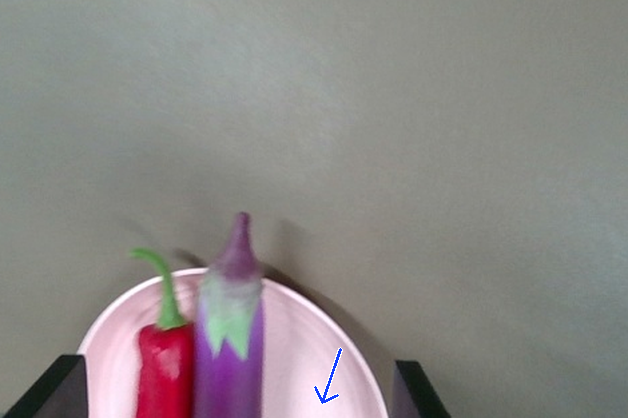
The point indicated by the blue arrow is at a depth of 0.306 meters.
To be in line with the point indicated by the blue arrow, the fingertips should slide 0.040 meters to the right.
